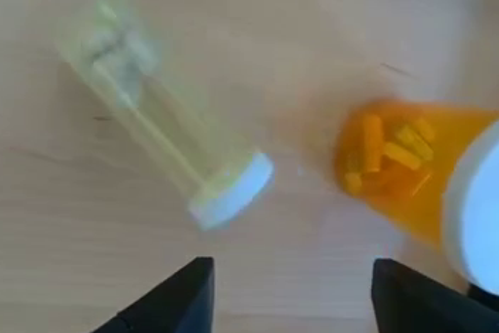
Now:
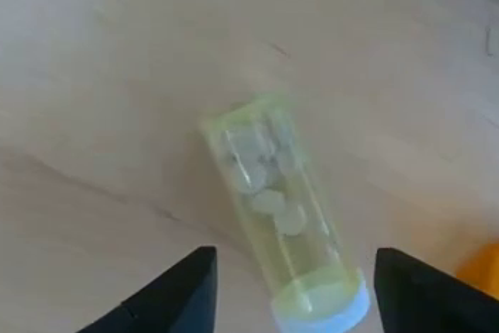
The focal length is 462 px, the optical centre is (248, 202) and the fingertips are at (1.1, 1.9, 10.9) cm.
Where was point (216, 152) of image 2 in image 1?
[80, 73]
